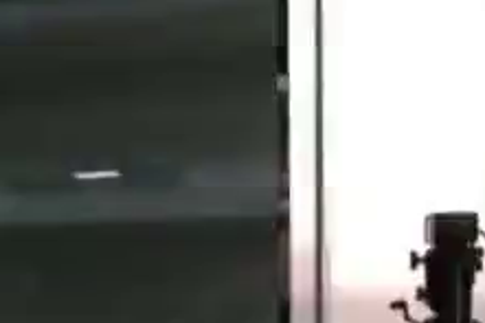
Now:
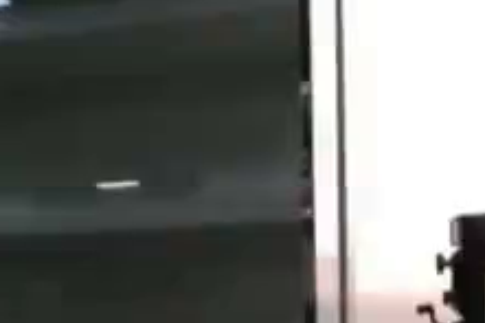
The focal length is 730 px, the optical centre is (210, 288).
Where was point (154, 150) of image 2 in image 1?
[133, 142]
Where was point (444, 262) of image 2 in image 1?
[417, 259]
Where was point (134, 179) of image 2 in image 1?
[114, 169]
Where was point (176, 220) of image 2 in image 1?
[153, 214]
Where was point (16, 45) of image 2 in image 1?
out of view
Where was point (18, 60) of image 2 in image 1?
out of view
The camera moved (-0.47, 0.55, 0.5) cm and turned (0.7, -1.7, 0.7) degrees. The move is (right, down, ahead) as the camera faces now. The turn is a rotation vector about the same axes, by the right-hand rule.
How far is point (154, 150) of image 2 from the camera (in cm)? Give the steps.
In image 1: (133, 142)
Lens distortion: small
Corrected for the turn = (133, 142) rotated by (-0.7, 1.7, -0.7) degrees = (153, 152)
Disparity in y = 152 - 150 = 2 px, too small to triangulate
Estimated depth: about 157.5 cm
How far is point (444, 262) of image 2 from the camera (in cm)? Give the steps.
In image 1: (417, 259)
Lens distortion: small
Corrected for the turn = (417, 259) rotated by (-0.7, 1.7, -0.7) degrees = (440, 265)
Disparity in x = 440 - 444 = -4 px, too small to triangulate
Estimated depth: about 121.6 cm
